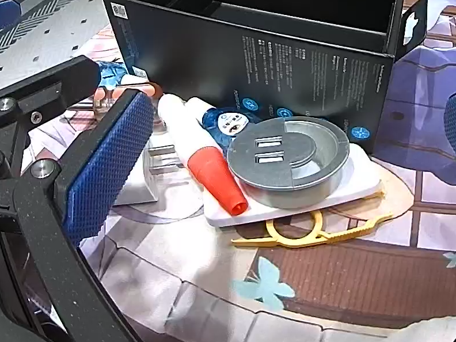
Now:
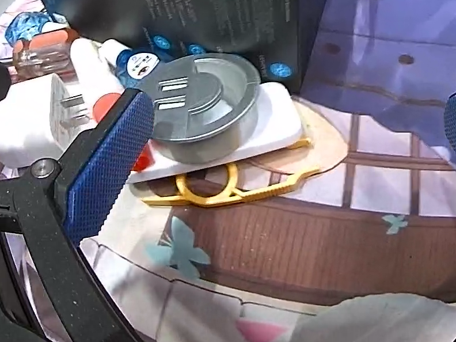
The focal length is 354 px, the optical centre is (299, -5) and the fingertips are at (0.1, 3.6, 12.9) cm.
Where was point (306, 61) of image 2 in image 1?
[377, 126]
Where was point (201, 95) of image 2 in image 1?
[297, 152]
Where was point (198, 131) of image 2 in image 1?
[299, 181]
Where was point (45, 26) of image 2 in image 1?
[124, 78]
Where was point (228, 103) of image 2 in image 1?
[318, 159]
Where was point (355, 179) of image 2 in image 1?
[420, 224]
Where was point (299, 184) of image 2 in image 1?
[374, 228]
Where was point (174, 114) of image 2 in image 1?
[273, 167]
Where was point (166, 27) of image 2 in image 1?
[258, 91]
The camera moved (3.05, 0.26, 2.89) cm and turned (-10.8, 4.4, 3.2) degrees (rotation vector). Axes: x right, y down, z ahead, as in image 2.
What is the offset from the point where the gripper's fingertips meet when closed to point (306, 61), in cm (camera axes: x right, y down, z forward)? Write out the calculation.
Match in image 1: (377, 126)
Lens distortion: too large to triangulate
Depth by eye ≈ 17.9 cm
Right of the camera = (x - centre x) * depth / focal length = (306 - 299) * 17.9 / 354 = 0.4 cm
Down from the camera = (y - centre y) * depth / focal length = (61 - (-5)) * 17.9 / 354 = 3.3 cm
From the fingertips = (right, down, depth) - fingertips = (0.4, 3.3, 17.9) - (0.1, 3.6, 12.9) = (0.3, -0.3, 5.0) cm
Is that point where the fingertips would close? no
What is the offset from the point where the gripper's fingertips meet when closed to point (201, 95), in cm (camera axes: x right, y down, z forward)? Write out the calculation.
Match in image 1: (297, 152)
Lens distortion: too large to triangulate
Depth by eye ≈ 13.8 cm
Right of the camera ≈ -4.0 cm
Down from the camera ≈ 4.1 cm
From the fingertips = (right, down, depth) - fingertips = (-4.0, 4.1, 13.8) - (0.1, 3.6, 12.9) = (-4.1, 0.5, 0.9) cm
Is that point where the fingertips would close? maybe
